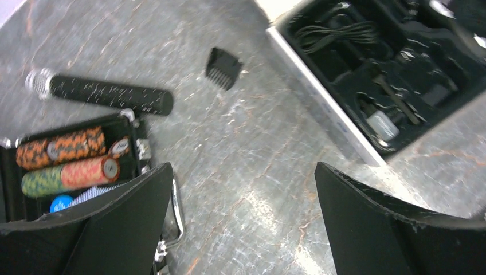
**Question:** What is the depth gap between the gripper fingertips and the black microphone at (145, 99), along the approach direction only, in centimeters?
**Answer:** 18.2

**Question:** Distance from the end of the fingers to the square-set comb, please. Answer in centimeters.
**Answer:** 24.1

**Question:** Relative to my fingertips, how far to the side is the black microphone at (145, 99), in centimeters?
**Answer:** left by 13.9

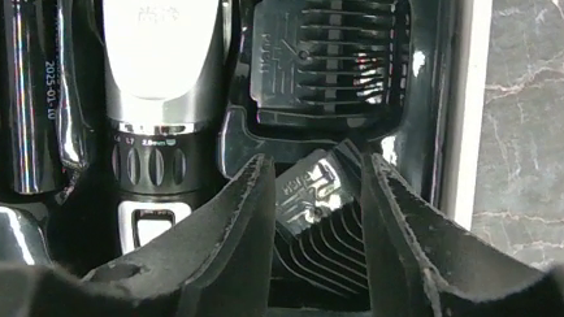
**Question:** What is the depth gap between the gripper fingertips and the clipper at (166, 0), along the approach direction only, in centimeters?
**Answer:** 5.9

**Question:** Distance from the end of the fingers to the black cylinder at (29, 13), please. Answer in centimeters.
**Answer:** 10.1

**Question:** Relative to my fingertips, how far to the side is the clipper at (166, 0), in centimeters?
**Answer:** left by 5.0

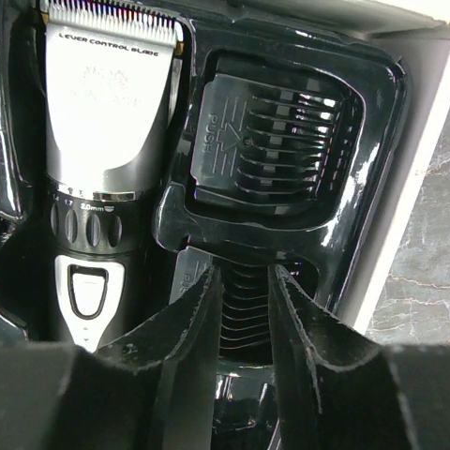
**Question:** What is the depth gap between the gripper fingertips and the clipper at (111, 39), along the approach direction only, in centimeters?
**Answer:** 4.0

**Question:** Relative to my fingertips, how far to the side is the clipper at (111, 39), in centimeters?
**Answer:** left by 4.1

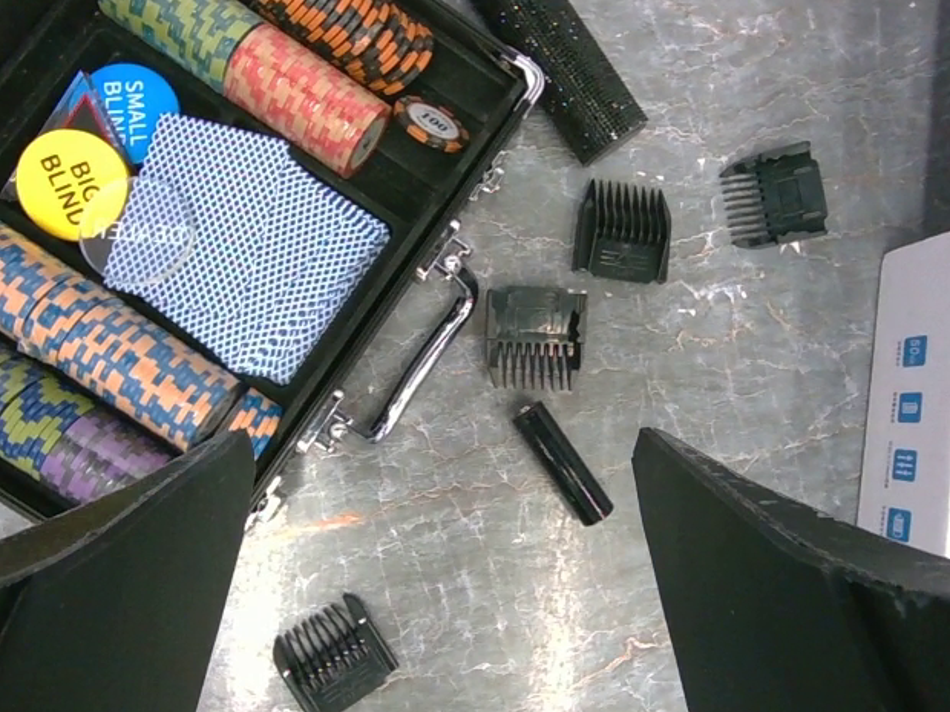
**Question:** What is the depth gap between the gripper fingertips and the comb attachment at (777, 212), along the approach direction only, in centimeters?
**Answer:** 20.8

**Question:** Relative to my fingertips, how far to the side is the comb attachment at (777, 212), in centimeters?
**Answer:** right by 17.8

